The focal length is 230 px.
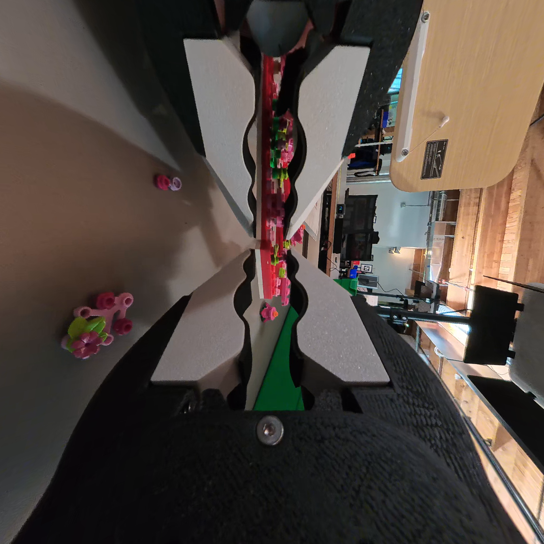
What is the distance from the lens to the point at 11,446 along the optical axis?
77 millimetres

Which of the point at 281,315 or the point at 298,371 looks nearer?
the point at 298,371

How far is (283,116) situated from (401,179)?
17.31 inches

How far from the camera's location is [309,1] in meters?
0.072

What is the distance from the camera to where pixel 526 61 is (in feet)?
1.268

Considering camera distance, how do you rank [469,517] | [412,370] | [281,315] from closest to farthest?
[469,517] < [412,370] < [281,315]

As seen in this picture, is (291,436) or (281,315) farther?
(281,315)

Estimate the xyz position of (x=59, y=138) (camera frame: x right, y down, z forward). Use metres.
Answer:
(-0.077, -0.048, 0.082)

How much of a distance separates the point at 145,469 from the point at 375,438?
47 mm

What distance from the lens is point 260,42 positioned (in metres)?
0.100

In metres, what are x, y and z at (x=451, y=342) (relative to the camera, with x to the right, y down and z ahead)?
(3.644, 1.422, 4.627)

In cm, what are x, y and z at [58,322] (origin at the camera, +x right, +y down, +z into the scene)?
(-8.1, 1.9, 8.7)

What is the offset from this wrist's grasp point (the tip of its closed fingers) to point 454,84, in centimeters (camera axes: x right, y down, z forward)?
(32.5, -32.0, 25.3)

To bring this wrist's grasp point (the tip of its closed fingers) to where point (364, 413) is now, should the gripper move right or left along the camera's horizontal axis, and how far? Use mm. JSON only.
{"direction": "right", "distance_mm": 23}

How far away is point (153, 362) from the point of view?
0.069 metres

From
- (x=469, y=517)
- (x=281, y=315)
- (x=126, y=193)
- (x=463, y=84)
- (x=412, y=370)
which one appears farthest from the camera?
(x=463, y=84)

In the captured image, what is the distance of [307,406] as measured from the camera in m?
0.250

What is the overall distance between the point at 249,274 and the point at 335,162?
0.071 meters

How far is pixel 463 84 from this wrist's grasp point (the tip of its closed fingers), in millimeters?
531

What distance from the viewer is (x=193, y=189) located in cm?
14.8

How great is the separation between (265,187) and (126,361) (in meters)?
0.118

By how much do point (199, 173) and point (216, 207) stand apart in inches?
1.08

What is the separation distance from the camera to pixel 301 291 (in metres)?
0.099

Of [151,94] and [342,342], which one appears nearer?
[342,342]

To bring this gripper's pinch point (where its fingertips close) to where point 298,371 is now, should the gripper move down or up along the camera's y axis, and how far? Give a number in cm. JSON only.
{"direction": "down", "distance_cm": 4.7}

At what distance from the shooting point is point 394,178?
477 mm

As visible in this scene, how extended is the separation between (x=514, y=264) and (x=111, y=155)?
5.041m
